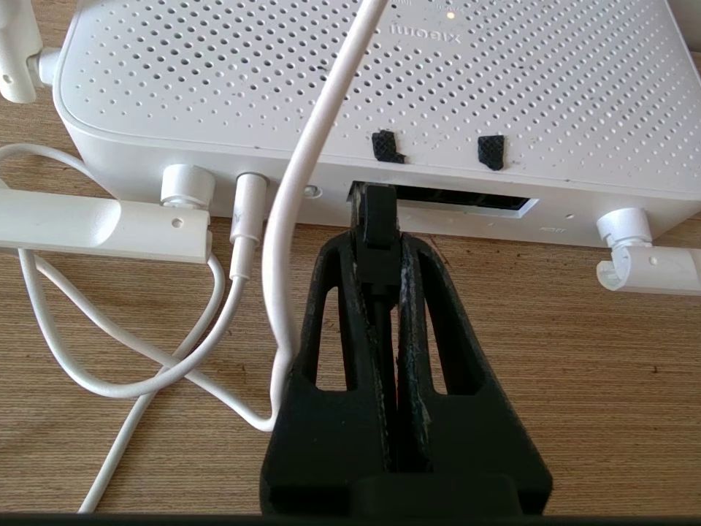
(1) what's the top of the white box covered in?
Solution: it's covered in rows of small holes.
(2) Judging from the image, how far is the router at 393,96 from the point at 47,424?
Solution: around 13.6 centimetres
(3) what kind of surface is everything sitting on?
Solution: it's a brown surface with a wood grain look.
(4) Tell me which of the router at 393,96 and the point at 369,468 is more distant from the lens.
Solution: the router at 393,96
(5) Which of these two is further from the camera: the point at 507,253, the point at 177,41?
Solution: the point at 507,253
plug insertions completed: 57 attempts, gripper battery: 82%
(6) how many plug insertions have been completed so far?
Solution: 57 attempts have been completed so far.
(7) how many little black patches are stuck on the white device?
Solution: two patches
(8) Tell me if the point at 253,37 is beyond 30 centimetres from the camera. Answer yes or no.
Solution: no
